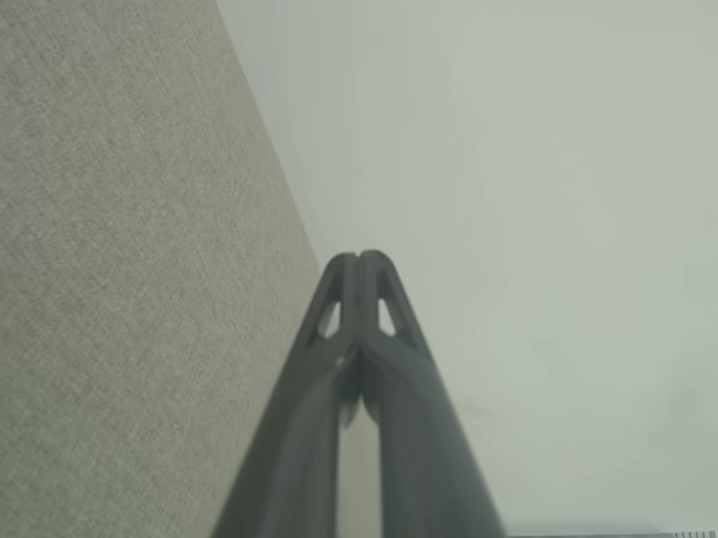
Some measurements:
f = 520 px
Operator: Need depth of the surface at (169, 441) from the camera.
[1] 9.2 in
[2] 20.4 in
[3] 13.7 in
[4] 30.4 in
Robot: 1
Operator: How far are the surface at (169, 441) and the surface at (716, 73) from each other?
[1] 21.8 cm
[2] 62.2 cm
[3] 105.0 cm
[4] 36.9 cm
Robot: 2
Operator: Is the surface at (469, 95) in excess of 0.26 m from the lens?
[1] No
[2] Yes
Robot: 2
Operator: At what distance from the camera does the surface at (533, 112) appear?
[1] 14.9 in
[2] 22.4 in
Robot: 2
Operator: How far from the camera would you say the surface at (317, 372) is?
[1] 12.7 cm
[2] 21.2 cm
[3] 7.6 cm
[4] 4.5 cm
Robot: 3
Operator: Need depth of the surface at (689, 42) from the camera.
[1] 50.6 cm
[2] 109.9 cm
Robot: 1
